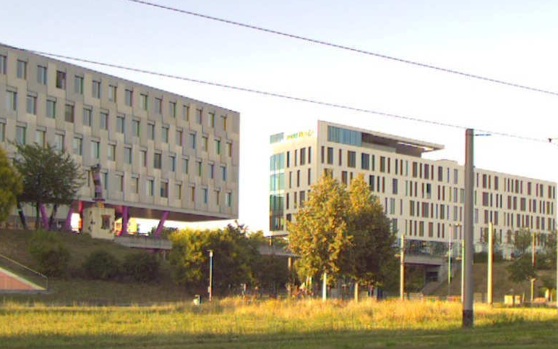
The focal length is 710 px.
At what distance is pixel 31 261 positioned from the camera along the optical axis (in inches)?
2254

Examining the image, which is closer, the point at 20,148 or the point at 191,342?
the point at 191,342

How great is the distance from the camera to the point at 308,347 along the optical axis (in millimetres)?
13275

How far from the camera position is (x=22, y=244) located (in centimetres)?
6174

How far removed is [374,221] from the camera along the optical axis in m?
57.5

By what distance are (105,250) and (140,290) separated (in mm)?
4750

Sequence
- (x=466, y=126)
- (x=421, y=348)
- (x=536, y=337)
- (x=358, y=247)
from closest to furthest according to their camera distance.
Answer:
1. (x=421, y=348)
2. (x=536, y=337)
3. (x=466, y=126)
4. (x=358, y=247)

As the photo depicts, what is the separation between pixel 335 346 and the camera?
539 inches

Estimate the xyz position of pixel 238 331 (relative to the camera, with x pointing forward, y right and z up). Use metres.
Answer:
(18.15, -1.06, -3.90)

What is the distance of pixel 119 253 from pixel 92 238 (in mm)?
3834

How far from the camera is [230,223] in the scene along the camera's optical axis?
79.5 m

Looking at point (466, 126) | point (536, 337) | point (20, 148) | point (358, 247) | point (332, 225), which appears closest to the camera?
point (536, 337)

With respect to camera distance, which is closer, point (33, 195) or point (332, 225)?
point (332, 225)

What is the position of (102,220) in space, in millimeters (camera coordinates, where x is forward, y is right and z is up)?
(70644, -17813, -4419)

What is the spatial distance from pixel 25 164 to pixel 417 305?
50.5m

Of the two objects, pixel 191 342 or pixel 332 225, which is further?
pixel 332 225

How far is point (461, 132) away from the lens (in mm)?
24790

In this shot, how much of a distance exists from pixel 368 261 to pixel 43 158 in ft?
111

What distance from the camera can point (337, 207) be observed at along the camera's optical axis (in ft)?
173

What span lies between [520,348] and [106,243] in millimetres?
58850

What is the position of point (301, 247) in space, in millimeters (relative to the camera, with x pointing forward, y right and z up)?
(51485, 1541, -5110)

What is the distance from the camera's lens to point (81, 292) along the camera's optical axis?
2186 inches

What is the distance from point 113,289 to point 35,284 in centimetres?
664
